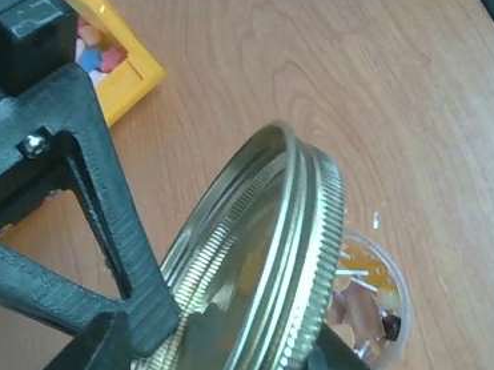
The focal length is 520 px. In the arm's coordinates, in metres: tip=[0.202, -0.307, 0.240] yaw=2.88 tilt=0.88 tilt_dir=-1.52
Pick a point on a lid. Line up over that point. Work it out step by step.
Lid: at (268, 320)
Where the gripper would land: (352, 365)
Error right in the image ≈ 0.014 m (measured in the arm's xy plane; from this camera angle, the point appears left of the landing spot)
Error up in the image ≈ 0.004 m
Image right, in the arm's axes = (cos(yaw), sin(yaw)) = (cos(2.88), sin(2.88)) = (-0.966, 0.259)
Image up, in the arm's axes = (-sin(yaw), cos(yaw)) = (-0.259, -0.966)
Move = error right × image right + error up × image up = 0.014 × (-0.966, 0.259) + 0.004 × (-0.259, -0.966) = (-0.015, 0.000) m
New position = tip + move = (0.202, -0.307) + (-0.015, 0.000) = (0.187, -0.307) m
Distance to move = √((-0.015)² + 0.000²) = 0.015 m
Lined up to begin with (within 0.02 m)? 0.015 < 0.02, so yes
